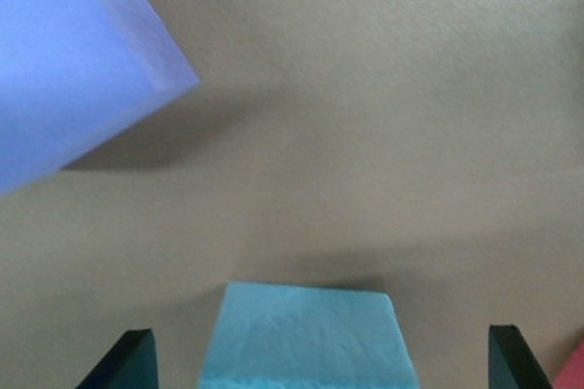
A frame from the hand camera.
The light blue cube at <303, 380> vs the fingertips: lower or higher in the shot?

The light blue cube at <303, 380> is lower in the shot.

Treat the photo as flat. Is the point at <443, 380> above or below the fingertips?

The point at <443, 380> appears below the fingertips in the photo.

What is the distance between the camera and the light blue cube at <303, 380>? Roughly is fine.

It's 15 centimeters away.

